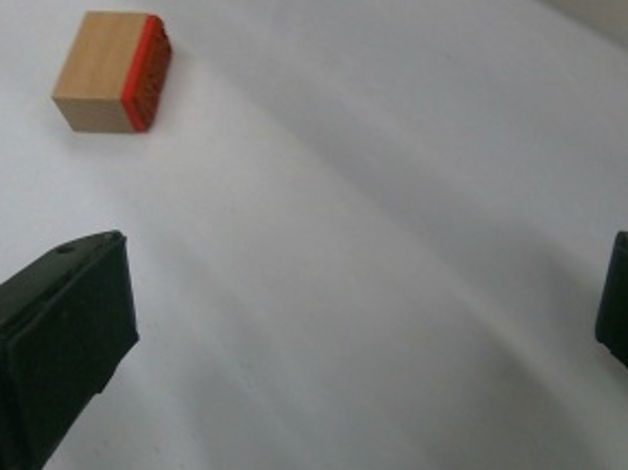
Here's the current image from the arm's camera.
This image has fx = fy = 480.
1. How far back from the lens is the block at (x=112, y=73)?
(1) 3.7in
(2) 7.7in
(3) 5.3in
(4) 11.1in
3
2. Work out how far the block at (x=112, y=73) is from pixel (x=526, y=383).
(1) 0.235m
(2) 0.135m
2
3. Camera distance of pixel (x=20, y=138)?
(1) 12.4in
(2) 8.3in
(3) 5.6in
3
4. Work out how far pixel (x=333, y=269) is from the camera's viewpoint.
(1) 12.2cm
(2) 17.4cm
1
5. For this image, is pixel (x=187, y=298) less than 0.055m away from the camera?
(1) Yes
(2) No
2
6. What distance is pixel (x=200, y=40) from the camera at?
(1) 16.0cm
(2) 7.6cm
1
